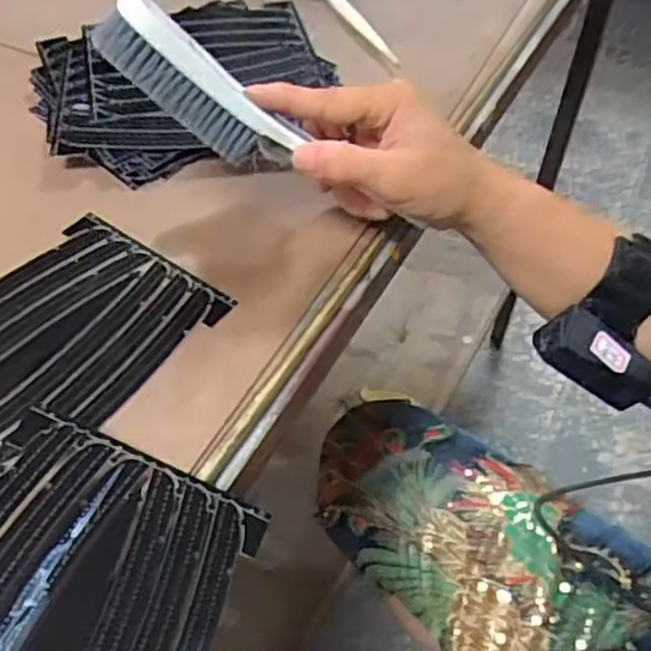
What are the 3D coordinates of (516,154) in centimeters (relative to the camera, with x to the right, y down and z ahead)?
(38.5, -34.0, 152.5)

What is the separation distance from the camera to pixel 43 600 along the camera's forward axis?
279 mm

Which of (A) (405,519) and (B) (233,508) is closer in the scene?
(B) (233,508)

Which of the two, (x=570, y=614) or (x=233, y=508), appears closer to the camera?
(x=233, y=508)

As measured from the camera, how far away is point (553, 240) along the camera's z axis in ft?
1.370

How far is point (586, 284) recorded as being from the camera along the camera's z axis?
1.398 feet

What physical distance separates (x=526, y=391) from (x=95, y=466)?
1.045m

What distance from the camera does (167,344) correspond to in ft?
1.241

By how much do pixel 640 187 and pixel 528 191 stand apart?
4.020 ft

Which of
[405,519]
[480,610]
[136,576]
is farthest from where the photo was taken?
[405,519]

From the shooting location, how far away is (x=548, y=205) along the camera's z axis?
0.414m

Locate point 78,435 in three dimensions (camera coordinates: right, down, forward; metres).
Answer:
(-0.112, 0.051, 0.321)

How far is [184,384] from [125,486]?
0.064 m

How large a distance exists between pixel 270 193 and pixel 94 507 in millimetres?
230

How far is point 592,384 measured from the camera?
406mm

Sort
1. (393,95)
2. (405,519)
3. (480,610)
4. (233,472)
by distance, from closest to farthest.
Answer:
(233,472) < (393,95) < (480,610) < (405,519)

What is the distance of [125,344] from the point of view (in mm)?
376

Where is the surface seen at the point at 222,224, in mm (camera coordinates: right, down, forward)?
(-63, -59, 441)

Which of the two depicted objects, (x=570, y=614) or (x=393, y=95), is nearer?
(x=393, y=95)

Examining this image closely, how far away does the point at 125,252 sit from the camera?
1.393ft

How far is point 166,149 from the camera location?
0.471 m

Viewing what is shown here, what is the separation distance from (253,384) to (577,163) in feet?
4.466

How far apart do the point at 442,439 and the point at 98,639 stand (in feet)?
1.277
